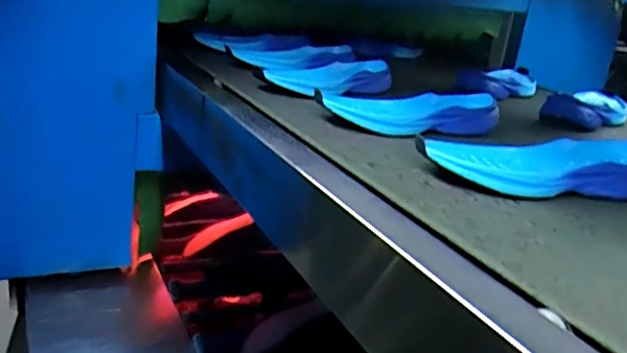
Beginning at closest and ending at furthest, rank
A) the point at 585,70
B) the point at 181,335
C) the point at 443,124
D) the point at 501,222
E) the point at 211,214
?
the point at 501,222
the point at 443,124
the point at 181,335
the point at 211,214
the point at 585,70

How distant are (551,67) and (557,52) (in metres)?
0.037

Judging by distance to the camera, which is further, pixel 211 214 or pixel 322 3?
pixel 211 214

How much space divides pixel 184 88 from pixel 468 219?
0.472m

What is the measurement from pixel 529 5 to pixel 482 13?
0.320 ft

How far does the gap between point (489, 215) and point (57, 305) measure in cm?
70.8

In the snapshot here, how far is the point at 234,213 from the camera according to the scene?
4.268 feet

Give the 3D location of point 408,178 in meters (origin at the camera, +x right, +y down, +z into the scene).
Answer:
(0.092, 0.002, 0.584)

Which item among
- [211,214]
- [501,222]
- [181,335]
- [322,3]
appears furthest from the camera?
[211,214]

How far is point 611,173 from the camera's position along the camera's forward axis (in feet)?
1.955

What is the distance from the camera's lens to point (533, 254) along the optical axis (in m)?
0.452

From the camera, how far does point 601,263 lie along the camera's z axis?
45.5cm

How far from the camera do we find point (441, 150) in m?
0.593

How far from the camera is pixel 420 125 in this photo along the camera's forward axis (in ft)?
2.469

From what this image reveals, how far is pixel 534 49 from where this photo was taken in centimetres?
136.2

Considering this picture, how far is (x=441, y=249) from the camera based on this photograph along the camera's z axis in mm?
439

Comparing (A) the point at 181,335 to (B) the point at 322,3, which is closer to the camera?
(A) the point at 181,335

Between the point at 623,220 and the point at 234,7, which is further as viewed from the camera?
the point at 234,7

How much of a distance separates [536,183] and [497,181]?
4.1 cm

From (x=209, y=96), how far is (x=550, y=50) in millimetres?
917

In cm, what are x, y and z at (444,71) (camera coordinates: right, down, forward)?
(31.6, -25.3, 144.6)

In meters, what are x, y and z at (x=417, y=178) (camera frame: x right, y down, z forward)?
(0.102, 0.002, 0.587)

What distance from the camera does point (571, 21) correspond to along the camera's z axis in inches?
52.69
